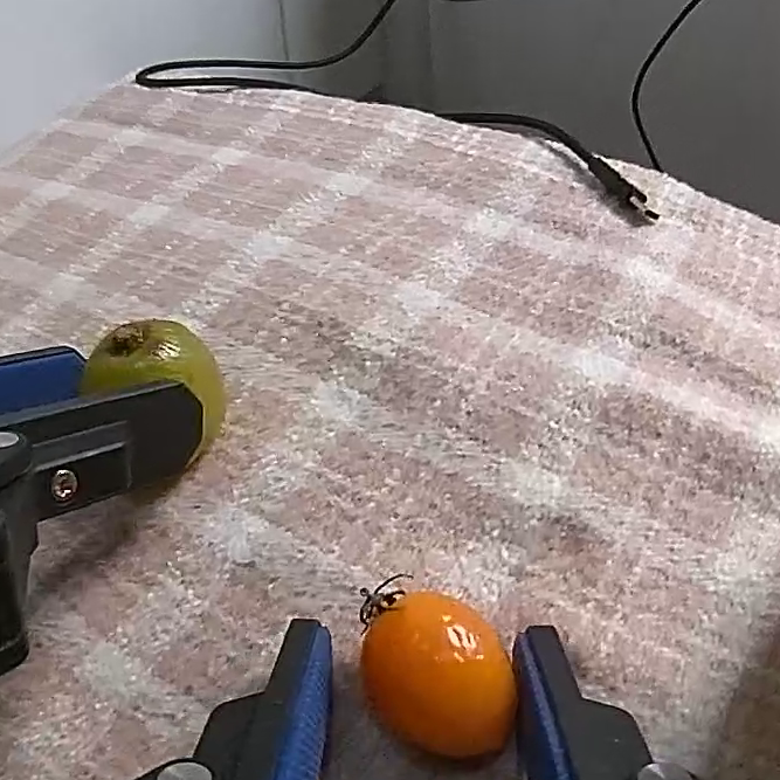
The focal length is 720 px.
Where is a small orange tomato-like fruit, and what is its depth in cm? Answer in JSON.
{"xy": [439, 671], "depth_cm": 10.8}
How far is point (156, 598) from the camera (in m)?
0.14
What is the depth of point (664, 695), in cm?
12.2
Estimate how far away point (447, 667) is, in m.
0.11
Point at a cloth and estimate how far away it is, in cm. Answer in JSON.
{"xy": [516, 397], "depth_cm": 16.3}
